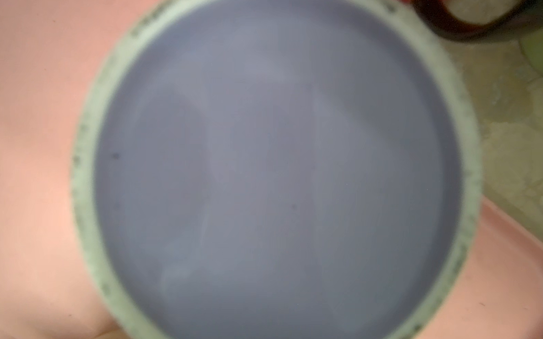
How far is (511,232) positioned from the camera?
0.410 feet

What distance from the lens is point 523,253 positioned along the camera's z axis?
0.424 ft

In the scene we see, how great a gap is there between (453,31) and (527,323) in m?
0.167

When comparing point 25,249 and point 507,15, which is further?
point 25,249

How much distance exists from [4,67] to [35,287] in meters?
0.115

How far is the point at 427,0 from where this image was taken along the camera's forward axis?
0.104 meters

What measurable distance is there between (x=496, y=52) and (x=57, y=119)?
0.239 meters

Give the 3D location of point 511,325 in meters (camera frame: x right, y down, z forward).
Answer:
(0.146, 0.088, 0.135)

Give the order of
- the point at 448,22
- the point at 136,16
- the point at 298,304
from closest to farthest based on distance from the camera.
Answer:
the point at 298,304 → the point at 448,22 → the point at 136,16

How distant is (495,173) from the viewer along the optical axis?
130mm

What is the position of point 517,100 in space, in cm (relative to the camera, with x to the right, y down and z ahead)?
(13.6, -3.5, 12.7)

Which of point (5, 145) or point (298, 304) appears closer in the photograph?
point (298, 304)

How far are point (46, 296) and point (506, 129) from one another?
280 millimetres

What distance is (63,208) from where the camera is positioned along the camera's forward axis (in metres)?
0.131

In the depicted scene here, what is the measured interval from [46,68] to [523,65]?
10.03 inches

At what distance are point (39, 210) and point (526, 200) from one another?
0.279 metres

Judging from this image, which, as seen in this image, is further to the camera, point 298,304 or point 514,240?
point 514,240

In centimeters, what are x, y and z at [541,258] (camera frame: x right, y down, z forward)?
(15.2, 4.7, 12.6)

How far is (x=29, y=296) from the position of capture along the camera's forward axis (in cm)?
13.5

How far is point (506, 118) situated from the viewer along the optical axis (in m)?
0.128

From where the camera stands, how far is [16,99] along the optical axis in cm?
12.6

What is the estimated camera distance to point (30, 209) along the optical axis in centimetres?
13.1

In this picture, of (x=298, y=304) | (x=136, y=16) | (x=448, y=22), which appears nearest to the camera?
(x=298, y=304)
